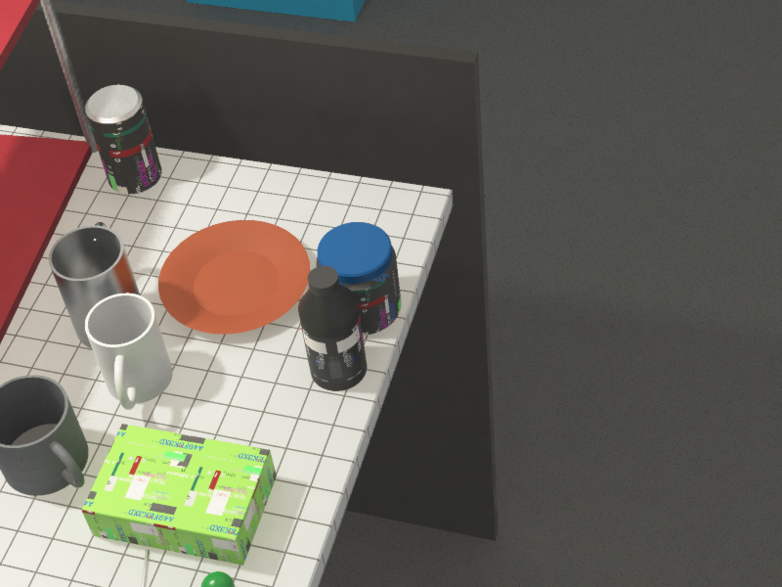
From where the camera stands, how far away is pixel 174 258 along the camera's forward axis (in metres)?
1.593

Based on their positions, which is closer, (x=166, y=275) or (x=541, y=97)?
(x=166, y=275)

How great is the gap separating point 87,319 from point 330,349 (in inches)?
9.93

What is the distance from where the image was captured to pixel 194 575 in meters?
1.338

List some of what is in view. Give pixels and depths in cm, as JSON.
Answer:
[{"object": "mug", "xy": [30, 422], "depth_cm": 145.7}, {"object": "can", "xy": [123, 139], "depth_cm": 161.9}]

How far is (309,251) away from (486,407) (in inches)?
23.77

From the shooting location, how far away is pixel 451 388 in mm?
2104

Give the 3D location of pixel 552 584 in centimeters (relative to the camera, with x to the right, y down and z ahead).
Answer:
(26.9, 48.4, 233.7)

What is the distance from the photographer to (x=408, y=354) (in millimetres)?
2070

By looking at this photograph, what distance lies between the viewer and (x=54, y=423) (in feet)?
4.807

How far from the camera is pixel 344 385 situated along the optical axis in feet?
4.805

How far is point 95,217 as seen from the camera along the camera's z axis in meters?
1.669

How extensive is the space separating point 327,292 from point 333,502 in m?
0.207

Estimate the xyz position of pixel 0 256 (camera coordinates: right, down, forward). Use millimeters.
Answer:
(-450, -42, 1620)

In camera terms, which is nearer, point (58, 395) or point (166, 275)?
point (58, 395)

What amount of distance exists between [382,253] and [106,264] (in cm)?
31.4

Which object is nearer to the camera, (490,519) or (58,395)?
(58,395)

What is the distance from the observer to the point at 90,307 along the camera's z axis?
1477mm
